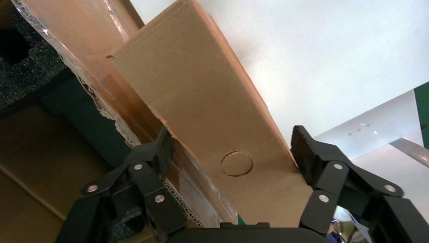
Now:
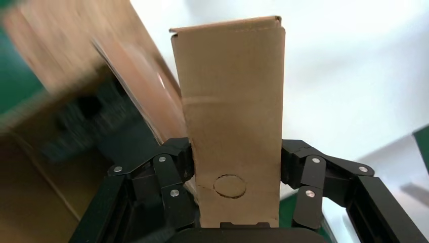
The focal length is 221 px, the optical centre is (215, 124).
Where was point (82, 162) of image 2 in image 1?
[25, 122]
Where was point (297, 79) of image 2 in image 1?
[300, 9]
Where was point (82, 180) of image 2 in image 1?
[28, 144]
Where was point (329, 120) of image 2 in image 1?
[334, 66]
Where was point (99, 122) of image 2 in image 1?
[28, 68]
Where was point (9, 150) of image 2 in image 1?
out of view
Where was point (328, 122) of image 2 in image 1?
[333, 69]
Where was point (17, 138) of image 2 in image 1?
out of view
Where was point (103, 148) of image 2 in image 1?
[53, 104]
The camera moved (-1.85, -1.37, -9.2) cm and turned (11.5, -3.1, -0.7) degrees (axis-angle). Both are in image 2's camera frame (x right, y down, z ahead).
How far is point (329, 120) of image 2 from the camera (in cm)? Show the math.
Same point in image 1: (334, 66)
Lens distortion: small
Corrected for the turn = (334, 66) rotated by (-11.5, 3.1, 0.7) degrees = (346, 112)
Shift in x = 346 - 329 = 17 px
Pixels from centre = 346 - 215 = 131 px
Depth = (focal length * move right - pixels from centre * move ahead) / shift = (221 * (-1.85) - 131 * (-9.2)) / 17 = (-408.85 - (-1205.2)) / 17 = 796.35 / 17 = 46.8 cm
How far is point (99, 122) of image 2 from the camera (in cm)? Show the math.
Same point in image 1: (28, 68)
Lens distortion: small
Corrected for the turn = (28, 68) rotated by (-11.5, 3.1, 0.7) degrees = (53, 113)
Shift in x = 53 - 99 = -46 px
Pixels from centre = 53 - 215 = -162 px
Depth = (focal length * move right - pixels from centre * move ahead) / shift = (221 * (-1.85) - (-162) * (-9.2)) / (-46) = (-408.85 - 1490.4) / (-46) = -1899.25 / (-46) = 41.3 cm
